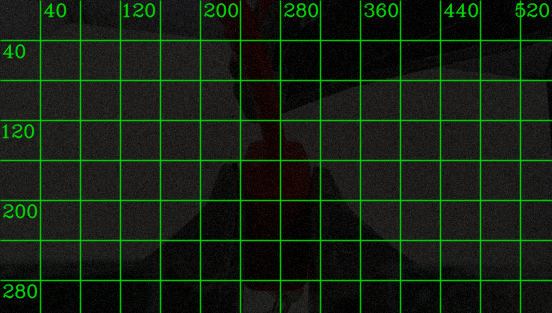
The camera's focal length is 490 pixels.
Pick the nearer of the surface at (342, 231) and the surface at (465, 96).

I'd say the surface at (342, 231).

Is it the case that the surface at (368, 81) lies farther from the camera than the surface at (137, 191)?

no

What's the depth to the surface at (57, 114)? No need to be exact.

58 centimetres or so.

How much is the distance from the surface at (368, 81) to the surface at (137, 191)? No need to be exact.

approx 38 centimetres

